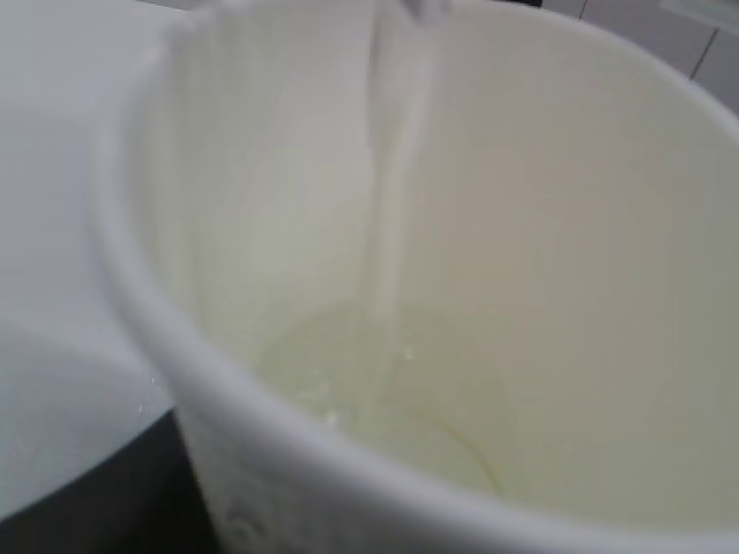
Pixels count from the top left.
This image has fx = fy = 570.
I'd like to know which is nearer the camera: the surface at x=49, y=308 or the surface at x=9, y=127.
The surface at x=49, y=308 is closest.
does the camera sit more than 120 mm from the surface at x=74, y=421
yes
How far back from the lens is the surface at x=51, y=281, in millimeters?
Depth: 222 mm.
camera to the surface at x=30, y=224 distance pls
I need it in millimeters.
Depth: 242 mm.
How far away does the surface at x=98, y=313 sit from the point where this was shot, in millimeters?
Roughly 214 mm.
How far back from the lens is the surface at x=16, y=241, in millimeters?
234 mm or so.
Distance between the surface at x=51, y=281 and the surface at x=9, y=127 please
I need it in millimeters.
113 mm or so.
